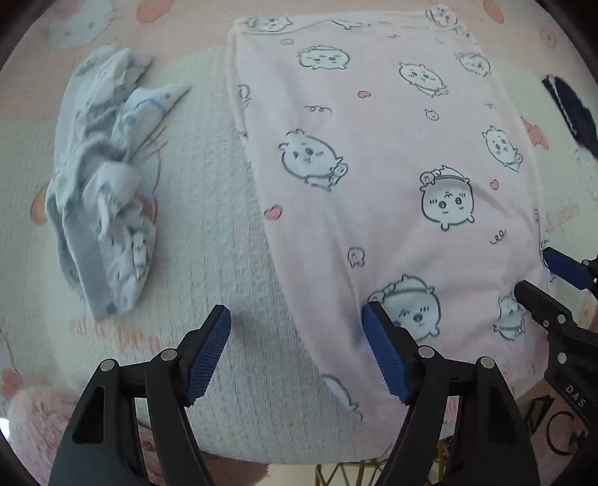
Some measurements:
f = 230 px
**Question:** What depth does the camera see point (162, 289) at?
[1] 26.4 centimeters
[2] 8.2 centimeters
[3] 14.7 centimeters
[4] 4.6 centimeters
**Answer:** [3] 14.7 centimeters

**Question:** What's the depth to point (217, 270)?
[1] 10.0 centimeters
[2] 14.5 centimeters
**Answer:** [2] 14.5 centimeters

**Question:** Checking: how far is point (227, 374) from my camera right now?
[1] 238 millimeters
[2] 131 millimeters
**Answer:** [2] 131 millimeters

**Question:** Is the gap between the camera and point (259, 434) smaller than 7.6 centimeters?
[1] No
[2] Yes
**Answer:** [1] No

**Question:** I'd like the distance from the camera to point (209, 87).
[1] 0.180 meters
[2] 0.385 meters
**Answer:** [1] 0.180 meters

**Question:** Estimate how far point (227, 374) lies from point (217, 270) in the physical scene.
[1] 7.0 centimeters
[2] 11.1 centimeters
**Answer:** [1] 7.0 centimeters

